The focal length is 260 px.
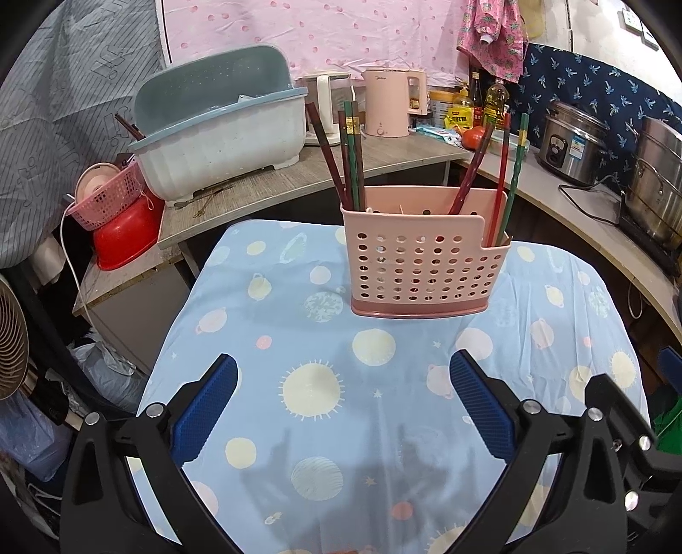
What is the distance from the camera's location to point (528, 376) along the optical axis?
23.6cm

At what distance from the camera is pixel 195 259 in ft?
1.665

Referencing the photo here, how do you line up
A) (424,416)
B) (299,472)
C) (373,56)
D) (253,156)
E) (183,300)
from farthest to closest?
(373,56) > (183,300) > (253,156) > (424,416) > (299,472)

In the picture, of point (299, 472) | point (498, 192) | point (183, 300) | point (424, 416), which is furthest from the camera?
point (183, 300)

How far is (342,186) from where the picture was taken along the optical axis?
22.9 centimetres

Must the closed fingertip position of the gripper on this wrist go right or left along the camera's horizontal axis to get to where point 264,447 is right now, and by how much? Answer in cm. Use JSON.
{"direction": "left", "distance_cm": 7.6}

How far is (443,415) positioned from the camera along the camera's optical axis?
22.5 centimetres

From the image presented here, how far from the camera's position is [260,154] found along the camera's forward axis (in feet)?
1.660

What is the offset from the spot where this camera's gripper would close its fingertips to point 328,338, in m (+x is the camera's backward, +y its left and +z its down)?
(-0.176, 0.015, 0.038)

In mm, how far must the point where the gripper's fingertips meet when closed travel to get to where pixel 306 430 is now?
157

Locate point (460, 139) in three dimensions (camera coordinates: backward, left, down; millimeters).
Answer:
(-726, -399, -459)

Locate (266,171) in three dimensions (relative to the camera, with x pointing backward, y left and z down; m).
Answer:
(-0.566, 0.176, -0.249)

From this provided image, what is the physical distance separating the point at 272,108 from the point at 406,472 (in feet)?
2.011

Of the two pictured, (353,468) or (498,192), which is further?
(498,192)

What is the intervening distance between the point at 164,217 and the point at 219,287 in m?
0.260

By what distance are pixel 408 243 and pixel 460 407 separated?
179mm

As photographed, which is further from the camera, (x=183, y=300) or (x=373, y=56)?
(x=373, y=56)

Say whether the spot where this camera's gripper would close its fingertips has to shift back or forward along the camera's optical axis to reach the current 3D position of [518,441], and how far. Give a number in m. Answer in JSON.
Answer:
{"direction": "back", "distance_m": 0.078}

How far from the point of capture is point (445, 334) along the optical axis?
0.966ft

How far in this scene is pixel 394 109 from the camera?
2.195ft

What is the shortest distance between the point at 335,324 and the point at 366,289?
60 millimetres

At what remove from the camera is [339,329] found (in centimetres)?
31.6

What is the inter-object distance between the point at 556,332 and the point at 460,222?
0.751ft

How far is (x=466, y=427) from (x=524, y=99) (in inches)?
51.84

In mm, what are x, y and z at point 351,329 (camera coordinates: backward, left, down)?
(-315, -12, 63)

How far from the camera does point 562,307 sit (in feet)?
0.943
